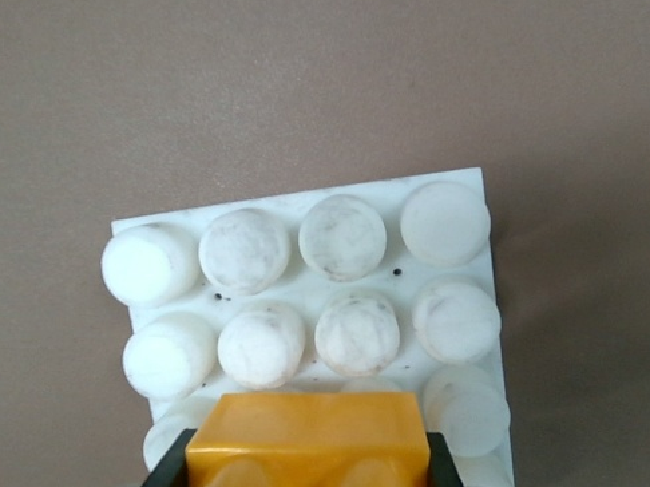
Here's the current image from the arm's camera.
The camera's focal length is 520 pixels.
Camera-to-small yellow-orange plastic block located at (302,478) range in inches? Digits only. 5.0
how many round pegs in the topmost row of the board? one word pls four
Give the 3D distance separating the spot at (355,276) and the spot at (557,78). In inches, please. Digits only. 3.8
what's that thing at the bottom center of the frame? a shiny yellow-orange block
From the camera, how far is the spot at (335,248) in inches? Digits only. 6.5
I'd like to know the distance between the small yellow-orange plastic block located at (302,478) and the spot at (335,248). In inches, please. Digits only. 2.7
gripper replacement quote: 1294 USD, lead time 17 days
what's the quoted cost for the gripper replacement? 1294 USD
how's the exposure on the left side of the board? The pegs on the left are blown out by bright light.
